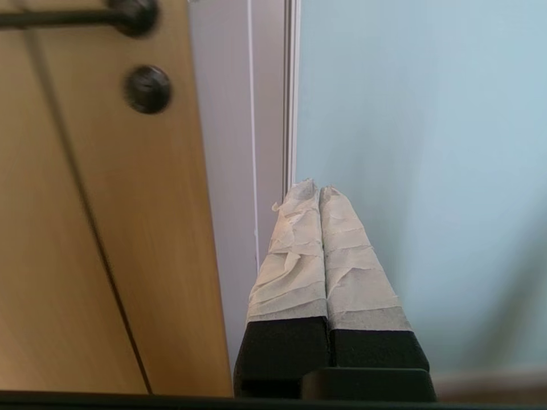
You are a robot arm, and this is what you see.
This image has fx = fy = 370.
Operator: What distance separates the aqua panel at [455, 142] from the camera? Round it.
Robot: 67 cm
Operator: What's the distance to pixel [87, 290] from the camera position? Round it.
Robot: 67 cm
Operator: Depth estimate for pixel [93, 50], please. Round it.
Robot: 48 cm
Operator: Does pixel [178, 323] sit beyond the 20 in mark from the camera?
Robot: Yes
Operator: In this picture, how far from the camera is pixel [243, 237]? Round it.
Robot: 76 cm
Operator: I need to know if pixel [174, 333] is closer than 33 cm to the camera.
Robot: No
